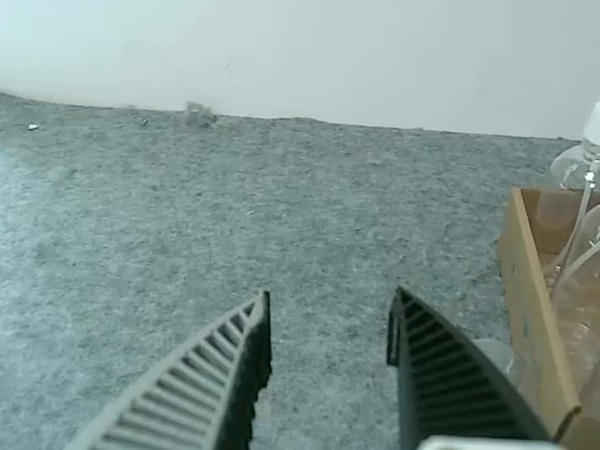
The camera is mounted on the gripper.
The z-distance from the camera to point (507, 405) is 9 centimeters.
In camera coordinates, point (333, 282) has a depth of 33 centimeters.
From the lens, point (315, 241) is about 37 centimeters away.
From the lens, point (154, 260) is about 36 centimeters away.
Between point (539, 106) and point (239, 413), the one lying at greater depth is point (539, 106).
